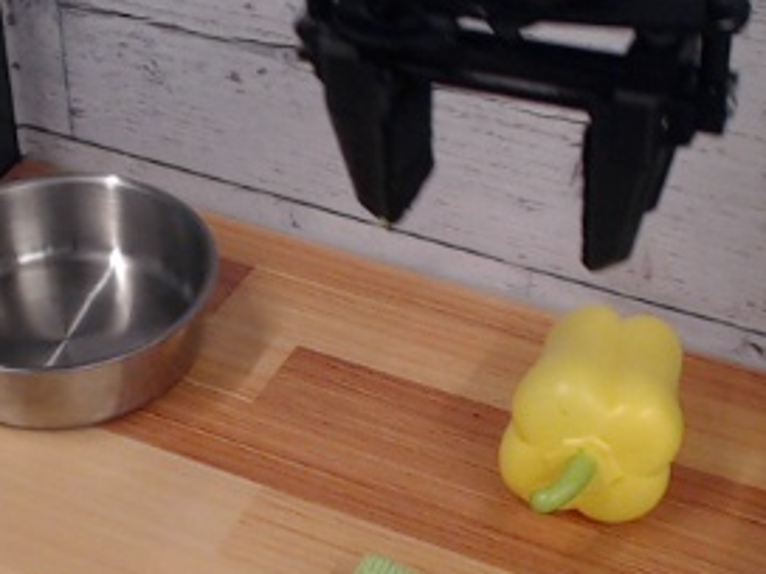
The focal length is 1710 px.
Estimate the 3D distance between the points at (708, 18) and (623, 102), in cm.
2.4
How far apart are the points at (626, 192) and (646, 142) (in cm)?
1.5
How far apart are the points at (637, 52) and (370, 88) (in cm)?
6.1
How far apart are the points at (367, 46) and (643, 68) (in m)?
0.063
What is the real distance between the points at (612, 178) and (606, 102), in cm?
1.9
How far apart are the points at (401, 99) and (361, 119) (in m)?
0.017
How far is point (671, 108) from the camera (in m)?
0.366
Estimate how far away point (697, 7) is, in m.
0.352
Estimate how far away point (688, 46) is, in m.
0.367
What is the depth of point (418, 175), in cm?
42.7
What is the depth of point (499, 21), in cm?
36.0
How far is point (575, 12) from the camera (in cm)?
35.5
